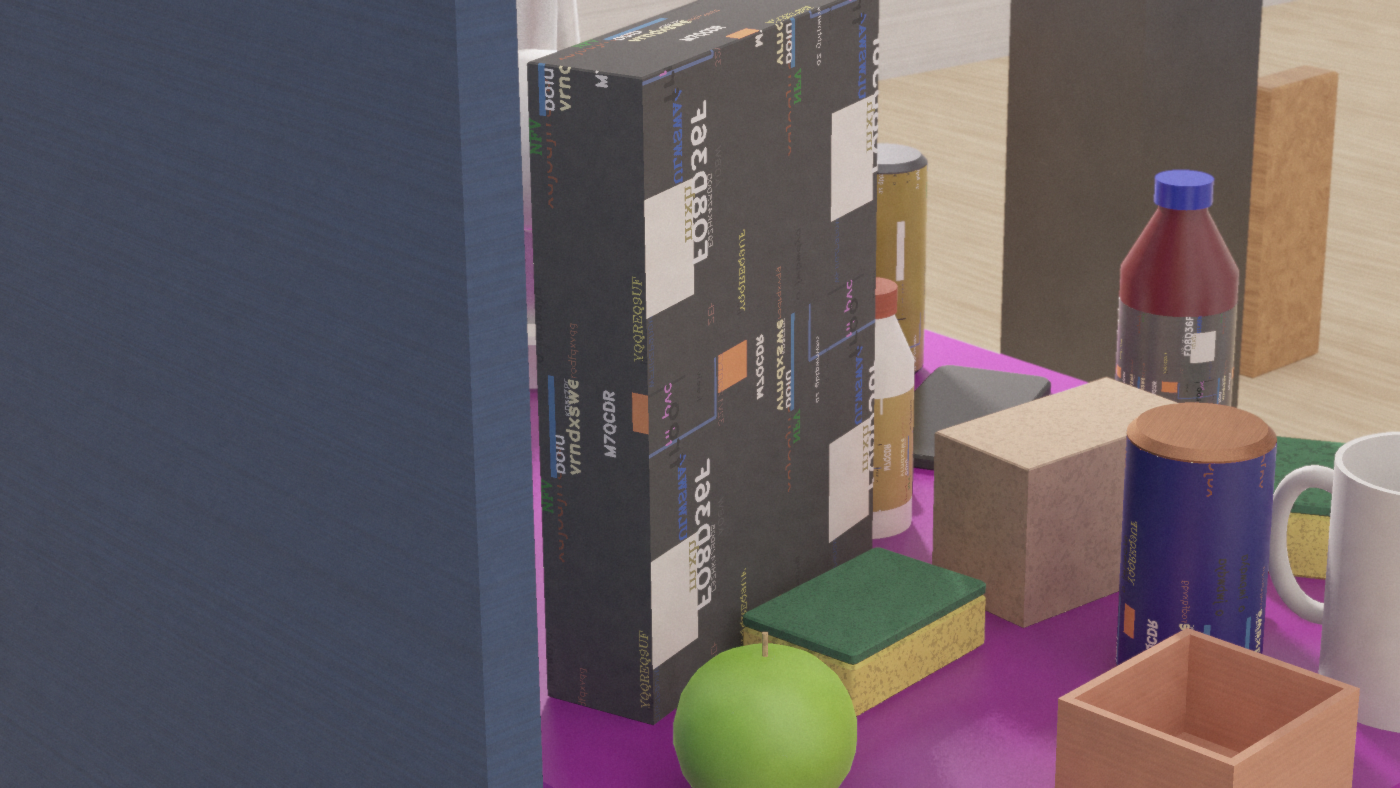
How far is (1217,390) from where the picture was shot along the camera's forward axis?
1.454m

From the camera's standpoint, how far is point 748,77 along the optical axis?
3.904ft

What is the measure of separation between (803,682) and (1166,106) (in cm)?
167.5

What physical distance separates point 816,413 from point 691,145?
0.192 metres

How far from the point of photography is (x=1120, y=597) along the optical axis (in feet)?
4.093

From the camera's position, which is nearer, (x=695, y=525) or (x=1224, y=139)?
(x=695, y=525)

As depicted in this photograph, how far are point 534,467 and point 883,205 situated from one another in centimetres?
25.9

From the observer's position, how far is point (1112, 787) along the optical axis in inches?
44.18

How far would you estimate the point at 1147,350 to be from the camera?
144.6cm

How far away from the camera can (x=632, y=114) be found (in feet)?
3.687

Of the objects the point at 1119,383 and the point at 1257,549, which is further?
the point at 1119,383

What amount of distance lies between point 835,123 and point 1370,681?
0.347 meters

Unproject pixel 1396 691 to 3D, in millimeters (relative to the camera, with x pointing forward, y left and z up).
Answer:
(1201, -305, -130)

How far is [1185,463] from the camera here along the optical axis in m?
1.194

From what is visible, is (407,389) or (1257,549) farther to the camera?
(1257,549)

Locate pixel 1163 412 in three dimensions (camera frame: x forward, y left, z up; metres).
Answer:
(1.236, -0.209, -0.008)

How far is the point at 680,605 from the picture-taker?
1220 millimetres

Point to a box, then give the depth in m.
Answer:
(1037, 499), 1.290 m
